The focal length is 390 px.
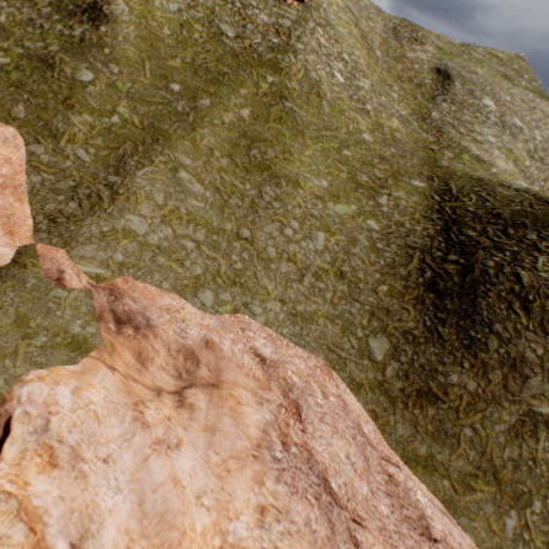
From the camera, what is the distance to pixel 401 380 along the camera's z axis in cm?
2291

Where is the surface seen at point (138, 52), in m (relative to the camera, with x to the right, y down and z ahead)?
(-10.88, -17.78, 29.08)

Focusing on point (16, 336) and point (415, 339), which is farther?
point (415, 339)

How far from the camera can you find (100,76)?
1050 inches

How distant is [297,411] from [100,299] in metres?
10.6

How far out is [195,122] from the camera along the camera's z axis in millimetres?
27347

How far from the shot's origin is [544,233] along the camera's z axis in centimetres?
2726

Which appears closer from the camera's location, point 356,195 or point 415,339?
point 415,339

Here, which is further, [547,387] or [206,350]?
[547,387]

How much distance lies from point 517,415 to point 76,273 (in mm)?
24124

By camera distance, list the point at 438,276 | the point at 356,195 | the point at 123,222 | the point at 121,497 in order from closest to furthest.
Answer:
1. the point at 121,497
2. the point at 123,222
3. the point at 438,276
4. the point at 356,195

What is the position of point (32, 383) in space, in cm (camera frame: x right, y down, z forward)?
(-978, 432, 1565)

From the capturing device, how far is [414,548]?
56.9 ft

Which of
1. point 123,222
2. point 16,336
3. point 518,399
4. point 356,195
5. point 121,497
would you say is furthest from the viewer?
point 356,195

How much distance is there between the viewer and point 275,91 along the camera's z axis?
106 feet

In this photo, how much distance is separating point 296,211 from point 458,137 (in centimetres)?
2622

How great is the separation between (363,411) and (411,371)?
3881 millimetres

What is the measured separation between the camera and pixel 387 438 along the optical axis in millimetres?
21220

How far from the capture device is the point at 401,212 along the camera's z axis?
2952cm

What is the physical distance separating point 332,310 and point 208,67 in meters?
22.9

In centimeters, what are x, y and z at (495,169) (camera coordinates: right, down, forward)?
(2136, -1048, 3930)

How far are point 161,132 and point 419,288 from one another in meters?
19.9

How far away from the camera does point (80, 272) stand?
61.6 ft
